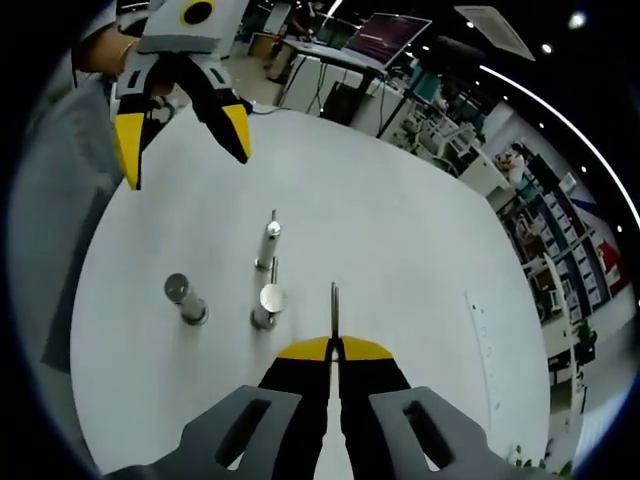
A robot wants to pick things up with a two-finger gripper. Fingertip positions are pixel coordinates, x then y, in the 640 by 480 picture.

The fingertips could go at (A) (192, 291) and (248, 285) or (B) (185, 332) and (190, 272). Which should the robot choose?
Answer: B

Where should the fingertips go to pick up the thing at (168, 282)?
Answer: [[166, 316], [205, 285]]

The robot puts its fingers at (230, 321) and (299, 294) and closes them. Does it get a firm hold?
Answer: Yes

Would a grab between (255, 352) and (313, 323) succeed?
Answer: No

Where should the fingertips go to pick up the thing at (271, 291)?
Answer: [[245, 323], [288, 299]]

